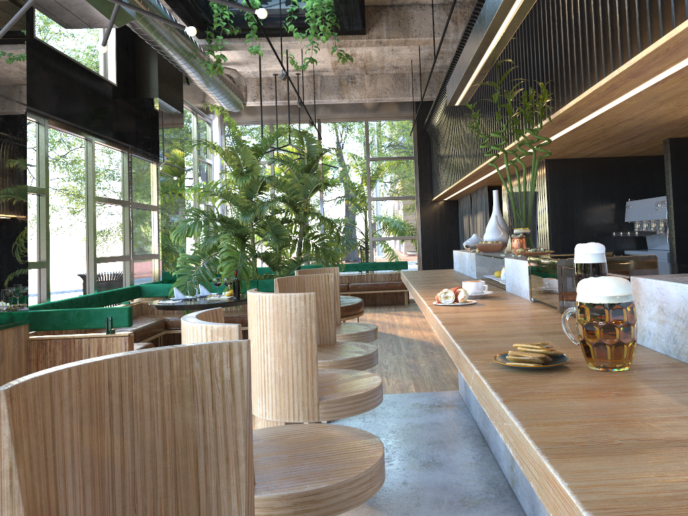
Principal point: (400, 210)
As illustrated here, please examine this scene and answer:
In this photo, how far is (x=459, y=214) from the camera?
1158 centimetres

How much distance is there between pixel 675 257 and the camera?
187 inches

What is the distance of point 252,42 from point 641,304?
24.5ft

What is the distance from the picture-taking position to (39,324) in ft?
15.6

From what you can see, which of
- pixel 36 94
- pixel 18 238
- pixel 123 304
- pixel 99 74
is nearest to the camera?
pixel 18 238

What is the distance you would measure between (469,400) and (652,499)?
140 inches

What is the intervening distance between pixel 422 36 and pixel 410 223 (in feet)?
16.0

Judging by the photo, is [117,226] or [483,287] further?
[117,226]

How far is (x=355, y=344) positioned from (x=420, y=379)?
230 centimetres

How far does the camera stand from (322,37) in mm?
6599

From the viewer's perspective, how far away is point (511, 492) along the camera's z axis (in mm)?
2681

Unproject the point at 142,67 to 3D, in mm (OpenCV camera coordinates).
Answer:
(-3404, -1876, 7839)

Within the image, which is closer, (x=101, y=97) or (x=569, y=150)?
(x=569, y=150)

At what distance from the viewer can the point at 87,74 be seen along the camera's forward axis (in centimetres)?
651

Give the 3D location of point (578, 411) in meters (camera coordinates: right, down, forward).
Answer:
(0.26, 0.29, 0.86)

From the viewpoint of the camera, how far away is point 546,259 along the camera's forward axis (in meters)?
2.01

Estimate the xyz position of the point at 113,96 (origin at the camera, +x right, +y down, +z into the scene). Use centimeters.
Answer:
(-344, -137, 715)

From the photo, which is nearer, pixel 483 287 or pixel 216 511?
pixel 216 511

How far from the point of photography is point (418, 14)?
8.04 metres

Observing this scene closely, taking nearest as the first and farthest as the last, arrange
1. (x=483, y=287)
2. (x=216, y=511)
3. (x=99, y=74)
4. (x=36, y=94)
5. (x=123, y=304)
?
(x=216, y=511) < (x=483, y=287) < (x=36, y=94) < (x=99, y=74) < (x=123, y=304)

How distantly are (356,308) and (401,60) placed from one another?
4.79 meters

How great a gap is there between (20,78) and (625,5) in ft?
14.9

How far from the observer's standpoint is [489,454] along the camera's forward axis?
316 cm
